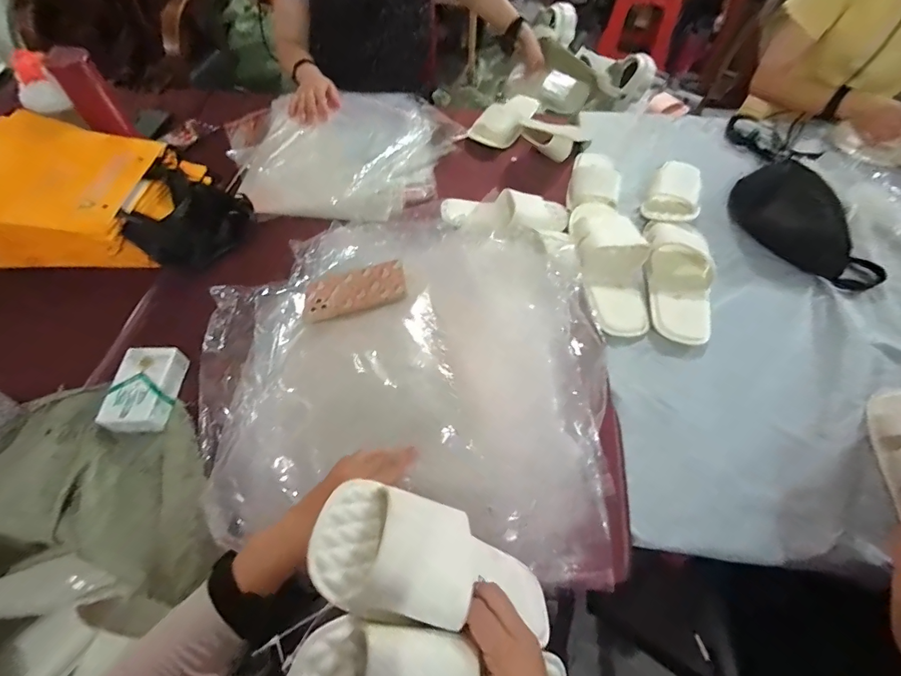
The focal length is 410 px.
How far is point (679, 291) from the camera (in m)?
0.659
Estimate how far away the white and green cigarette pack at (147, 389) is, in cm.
55.8
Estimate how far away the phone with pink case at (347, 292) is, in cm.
64.1
